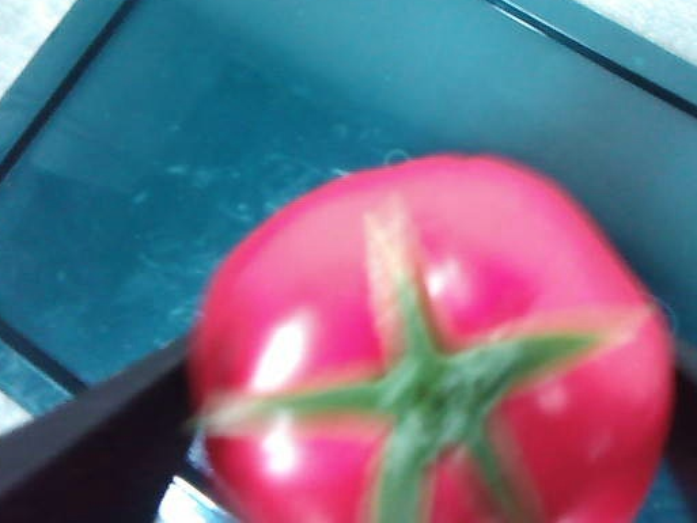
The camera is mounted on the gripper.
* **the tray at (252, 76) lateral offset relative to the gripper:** left by 4.6 centimetres
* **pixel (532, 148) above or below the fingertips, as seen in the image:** above
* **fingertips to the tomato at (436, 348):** 4.2 centimetres
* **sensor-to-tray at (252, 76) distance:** 16.1 centimetres
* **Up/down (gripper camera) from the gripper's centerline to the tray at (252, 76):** up
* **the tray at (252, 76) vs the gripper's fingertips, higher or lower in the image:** higher
